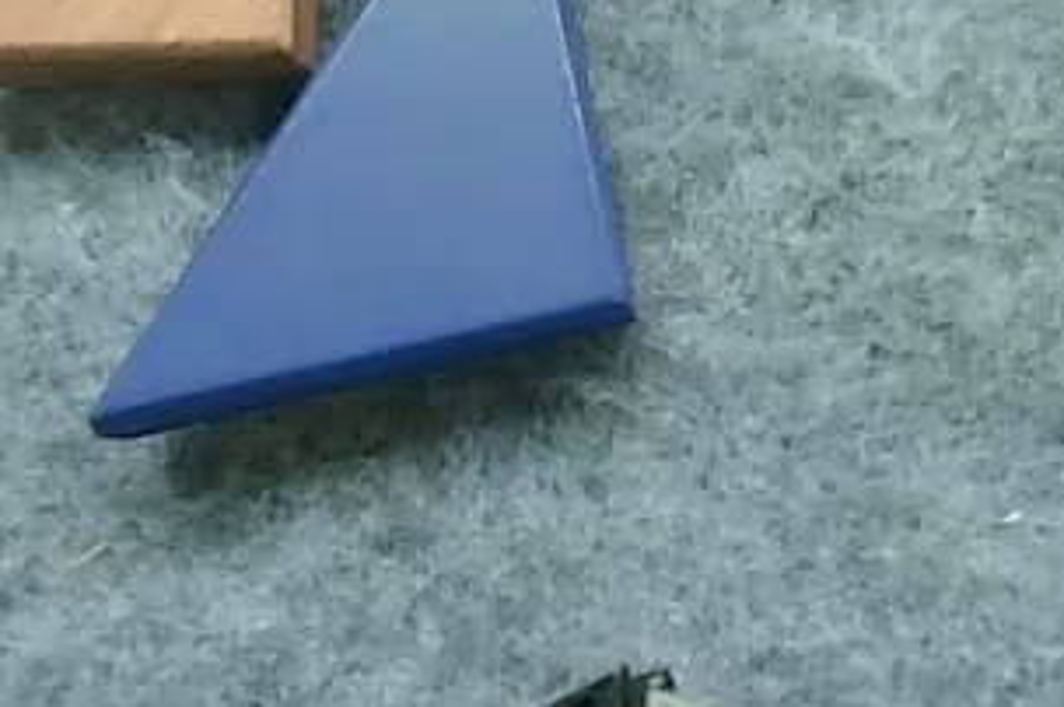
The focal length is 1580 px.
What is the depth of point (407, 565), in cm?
14.1
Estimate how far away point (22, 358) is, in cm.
14.6
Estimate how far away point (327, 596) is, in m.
0.141
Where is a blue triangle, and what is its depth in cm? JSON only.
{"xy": [425, 218], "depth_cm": 13.3}
